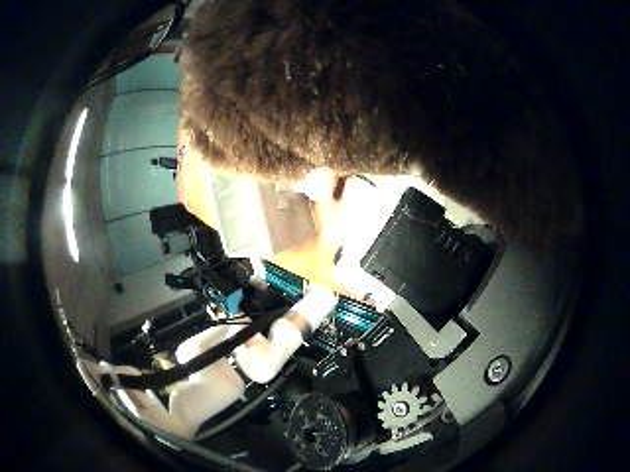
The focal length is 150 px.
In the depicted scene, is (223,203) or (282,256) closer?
(223,203)

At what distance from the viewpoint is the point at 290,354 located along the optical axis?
0.30 metres

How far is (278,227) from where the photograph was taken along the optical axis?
28.4cm

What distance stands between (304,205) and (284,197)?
0.06m

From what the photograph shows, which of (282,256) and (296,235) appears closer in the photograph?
(296,235)

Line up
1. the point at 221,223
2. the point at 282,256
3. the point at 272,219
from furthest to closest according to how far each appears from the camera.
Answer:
1. the point at 282,256
2. the point at 221,223
3. the point at 272,219

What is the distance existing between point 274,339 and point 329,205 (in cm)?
36.2

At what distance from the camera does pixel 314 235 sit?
376 mm

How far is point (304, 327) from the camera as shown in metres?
0.35

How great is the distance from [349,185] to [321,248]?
181 millimetres

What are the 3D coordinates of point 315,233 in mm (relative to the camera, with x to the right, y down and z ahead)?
(12, 3, 390)

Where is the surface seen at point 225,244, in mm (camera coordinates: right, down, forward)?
(-257, 38, 403)

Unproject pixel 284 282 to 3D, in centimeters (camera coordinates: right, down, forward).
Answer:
(-11.3, 21.1, 59.7)

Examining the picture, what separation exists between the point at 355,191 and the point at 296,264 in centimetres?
29.4

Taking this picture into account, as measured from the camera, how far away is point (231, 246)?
0.41 metres

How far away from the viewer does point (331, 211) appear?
357mm

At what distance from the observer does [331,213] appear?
358mm

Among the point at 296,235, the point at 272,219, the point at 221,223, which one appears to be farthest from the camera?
the point at 221,223

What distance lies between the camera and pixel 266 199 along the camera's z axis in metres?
0.27

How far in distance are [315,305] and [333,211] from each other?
0.28m

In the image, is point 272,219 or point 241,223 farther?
point 241,223

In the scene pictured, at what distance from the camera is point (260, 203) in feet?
0.83

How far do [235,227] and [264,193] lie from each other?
233 millimetres
